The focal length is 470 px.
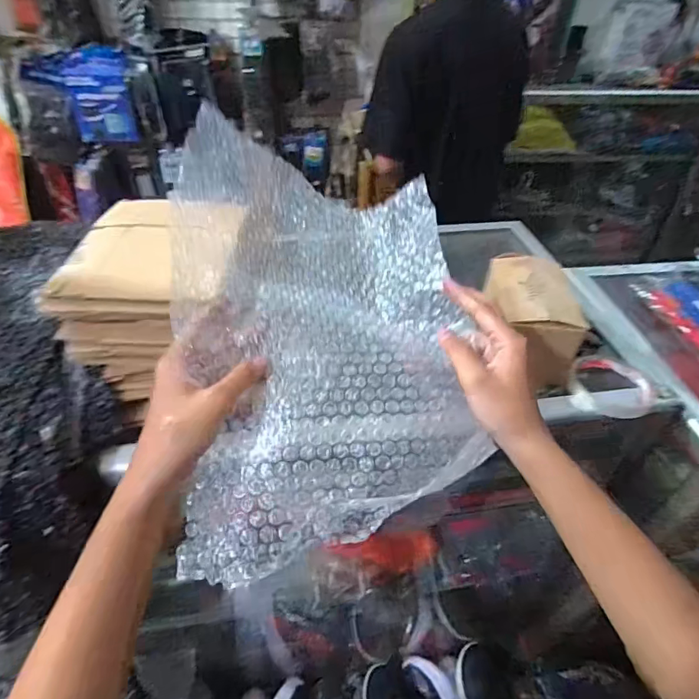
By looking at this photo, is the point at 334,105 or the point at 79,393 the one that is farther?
the point at 334,105

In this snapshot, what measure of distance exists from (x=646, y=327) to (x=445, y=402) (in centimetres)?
44.8

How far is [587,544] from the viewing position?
33.8cm

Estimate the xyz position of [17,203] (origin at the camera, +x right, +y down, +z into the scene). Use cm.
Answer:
(-116.4, -51.3, 165.2)

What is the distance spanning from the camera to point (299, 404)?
34.8cm

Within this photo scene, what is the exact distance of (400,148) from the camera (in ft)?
3.90

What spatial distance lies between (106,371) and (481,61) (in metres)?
1.08

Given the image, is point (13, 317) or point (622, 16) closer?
point (13, 317)

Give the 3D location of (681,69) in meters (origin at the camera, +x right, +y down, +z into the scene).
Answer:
(1.214, -1.024, 1.692)

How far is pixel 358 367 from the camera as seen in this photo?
0.36 m

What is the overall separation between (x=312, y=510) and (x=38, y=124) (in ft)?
6.20

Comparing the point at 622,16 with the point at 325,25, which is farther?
the point at 622,16

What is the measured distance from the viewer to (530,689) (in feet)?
3.01

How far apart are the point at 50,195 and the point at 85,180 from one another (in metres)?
0.18

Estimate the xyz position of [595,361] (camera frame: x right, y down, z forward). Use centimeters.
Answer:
(30.0, 1.4, 56.7)

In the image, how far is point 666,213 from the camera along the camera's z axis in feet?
6.85

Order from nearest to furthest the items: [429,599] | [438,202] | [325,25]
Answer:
[429,599], [438,202], [325,25]

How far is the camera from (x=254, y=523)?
310 mm

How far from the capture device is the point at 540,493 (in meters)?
0.35

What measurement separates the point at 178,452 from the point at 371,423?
0.445 feet

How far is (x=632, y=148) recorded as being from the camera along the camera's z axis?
1901mm

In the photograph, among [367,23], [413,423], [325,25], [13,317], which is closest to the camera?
[413,423]

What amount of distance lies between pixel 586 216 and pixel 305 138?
131.6 centimetres
